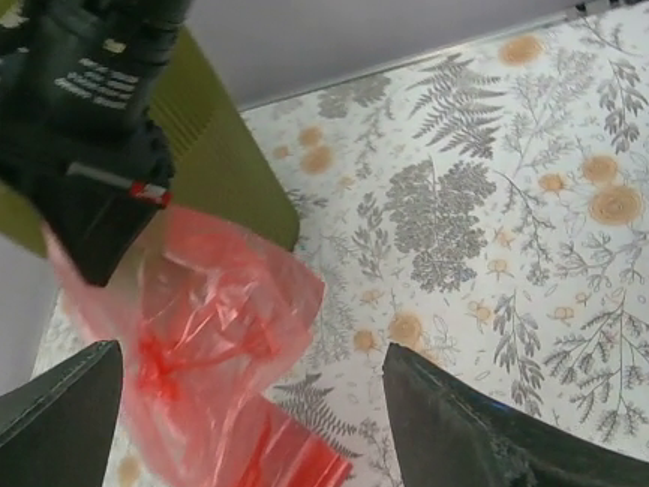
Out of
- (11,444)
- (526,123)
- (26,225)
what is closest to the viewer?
(11,444)

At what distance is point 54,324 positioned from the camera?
0.715 m

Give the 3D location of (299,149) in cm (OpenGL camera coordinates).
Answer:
(-3.1, 11.1, -70.5)

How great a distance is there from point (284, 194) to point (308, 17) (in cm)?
24.6

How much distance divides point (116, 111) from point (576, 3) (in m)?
0.594

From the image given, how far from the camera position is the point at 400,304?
0.552m

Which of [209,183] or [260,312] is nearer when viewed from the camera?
[260,312]

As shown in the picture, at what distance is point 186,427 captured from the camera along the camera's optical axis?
1.078 ft

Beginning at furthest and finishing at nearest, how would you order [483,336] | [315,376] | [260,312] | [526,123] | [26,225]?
[526,123], [315,376], [483,336], [26,225], [260,312]

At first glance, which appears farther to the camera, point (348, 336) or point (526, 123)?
point (526, 123)

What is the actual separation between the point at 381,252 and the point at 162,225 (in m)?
0.311

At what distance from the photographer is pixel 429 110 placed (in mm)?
662

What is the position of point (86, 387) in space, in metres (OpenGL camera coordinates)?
(-0.049, -0.030, -0.116)

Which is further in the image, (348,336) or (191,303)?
(348,336)

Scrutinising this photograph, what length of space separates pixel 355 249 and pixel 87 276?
13.02 inches

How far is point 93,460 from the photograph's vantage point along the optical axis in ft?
0.395

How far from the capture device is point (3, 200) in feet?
1.291

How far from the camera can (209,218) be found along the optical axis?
31.5 centimetres

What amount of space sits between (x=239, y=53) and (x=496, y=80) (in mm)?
320

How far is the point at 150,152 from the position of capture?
277 mm

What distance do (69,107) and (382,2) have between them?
53.8 centimetres

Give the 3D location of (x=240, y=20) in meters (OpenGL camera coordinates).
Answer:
(-0.103, 0.271, -0.726)

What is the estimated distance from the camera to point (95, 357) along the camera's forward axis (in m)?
0.125
